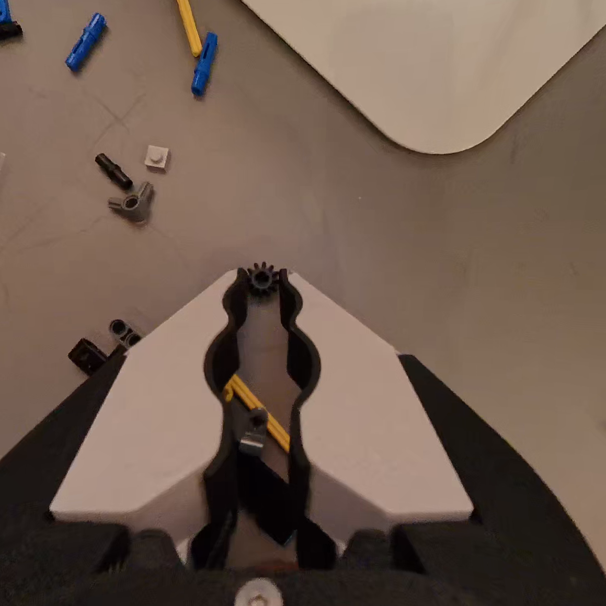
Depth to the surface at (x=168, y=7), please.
The depth is 17.1 cm.
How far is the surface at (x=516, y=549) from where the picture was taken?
Depth: 6.1 cm.
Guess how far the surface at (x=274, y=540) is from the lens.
Roughly 14.8 cm from the viewpoint.
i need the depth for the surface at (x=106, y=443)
It's about 7.0 cm away.
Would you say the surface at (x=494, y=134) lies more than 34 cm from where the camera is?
No
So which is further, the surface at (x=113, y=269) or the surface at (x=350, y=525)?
The surface at (x=113, y=269) lies farther out.
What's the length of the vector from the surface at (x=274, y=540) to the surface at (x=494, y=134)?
Close to 17.3 cm.
